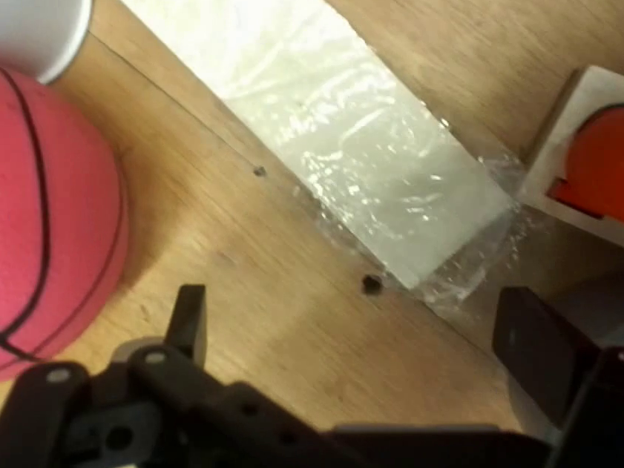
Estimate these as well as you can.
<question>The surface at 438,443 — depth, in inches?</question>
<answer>3.8 in</answer>
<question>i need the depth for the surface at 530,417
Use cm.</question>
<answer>20.4 cm</answer>
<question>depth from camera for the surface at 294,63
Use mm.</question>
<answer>201 mm</answer>
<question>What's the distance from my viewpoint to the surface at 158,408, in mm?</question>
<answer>105 mm</answer>
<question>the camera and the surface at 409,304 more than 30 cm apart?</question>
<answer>no</answer>
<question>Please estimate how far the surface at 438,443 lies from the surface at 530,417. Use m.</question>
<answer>0.125 m</answer>
